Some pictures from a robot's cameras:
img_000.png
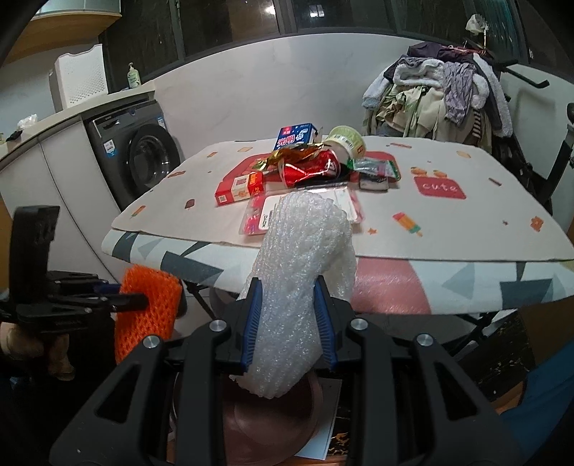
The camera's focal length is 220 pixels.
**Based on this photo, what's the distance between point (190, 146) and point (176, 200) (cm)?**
110.0 centimetres

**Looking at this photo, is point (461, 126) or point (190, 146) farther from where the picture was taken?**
Point (190, 146)

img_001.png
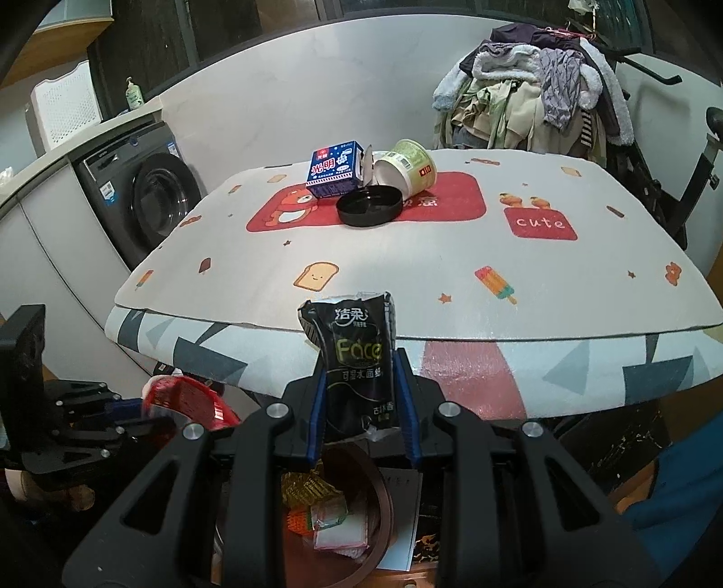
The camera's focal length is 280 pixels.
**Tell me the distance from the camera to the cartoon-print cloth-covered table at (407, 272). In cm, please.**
28.0 centimetres

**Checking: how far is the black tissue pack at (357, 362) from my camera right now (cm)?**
11.1 centimetres

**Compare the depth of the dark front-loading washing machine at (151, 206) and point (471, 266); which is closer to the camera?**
Point (471, 266)

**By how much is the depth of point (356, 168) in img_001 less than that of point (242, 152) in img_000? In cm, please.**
23.0 centimetres

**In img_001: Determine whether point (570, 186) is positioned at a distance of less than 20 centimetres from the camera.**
Nope

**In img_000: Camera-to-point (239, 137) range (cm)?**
129.5 centimetres

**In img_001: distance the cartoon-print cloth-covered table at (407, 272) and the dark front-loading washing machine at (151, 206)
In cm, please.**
127.9 centimetres

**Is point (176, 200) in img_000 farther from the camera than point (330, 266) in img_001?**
Yep

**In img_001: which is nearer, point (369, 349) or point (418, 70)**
Point (369, 349)

